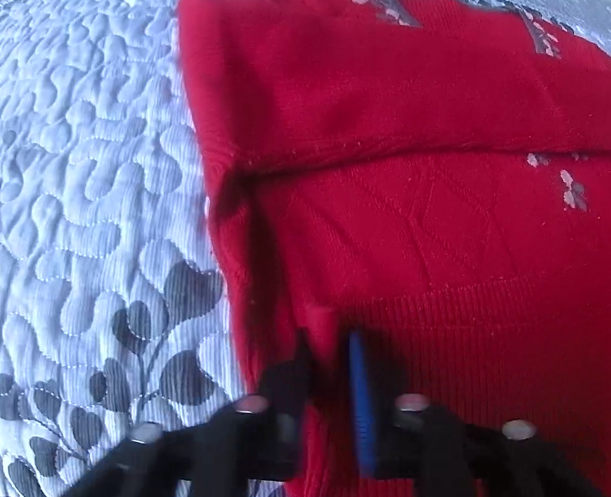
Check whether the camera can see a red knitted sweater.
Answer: yes
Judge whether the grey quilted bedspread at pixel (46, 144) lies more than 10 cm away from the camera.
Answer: yes
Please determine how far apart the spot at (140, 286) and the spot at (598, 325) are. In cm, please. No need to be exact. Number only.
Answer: 24
